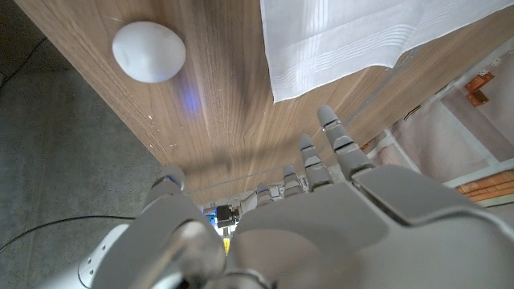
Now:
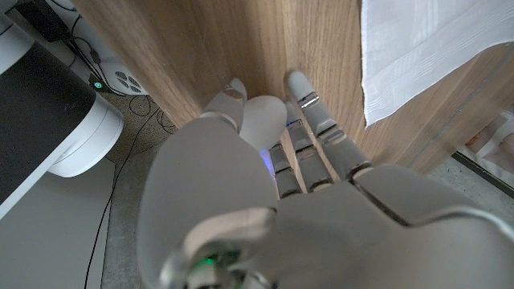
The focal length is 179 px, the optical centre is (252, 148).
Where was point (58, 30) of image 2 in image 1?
out of view
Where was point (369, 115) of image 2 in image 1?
[276, 90]
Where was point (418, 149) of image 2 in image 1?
[325, 140]
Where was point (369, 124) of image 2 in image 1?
[276, 99]
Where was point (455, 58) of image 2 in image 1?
[348, 63]
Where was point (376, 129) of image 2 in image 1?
[284, 108]
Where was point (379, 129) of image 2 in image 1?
[287, 109]
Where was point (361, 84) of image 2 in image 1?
[265, 55]
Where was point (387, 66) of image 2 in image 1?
[287, 44]
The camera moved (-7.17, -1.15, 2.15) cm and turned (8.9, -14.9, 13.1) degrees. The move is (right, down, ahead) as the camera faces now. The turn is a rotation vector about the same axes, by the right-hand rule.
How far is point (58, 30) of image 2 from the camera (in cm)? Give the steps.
In image 1: out of view, so can't triangulate
Depth ~ 52.1 cm
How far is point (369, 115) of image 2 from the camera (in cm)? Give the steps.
In image 1: (276, 90)
Lens distortion: small
Corrected for the turn = (276, 90) rotated by (-8.9, 14.9, -13.1) degrees = (312, 107)
Shift in x = 312 - 369 = -57 px
Pixels from centre = 312 - 252 = 60 px
Depth = (focal length * move right - pixels from centre * move ahead) / shift = (179 * (-7.17) - 60 * 2.15) / (-57) = (-1283.43 - 129) / (-57) = -1412.43 / (-57) = 24.8 cm
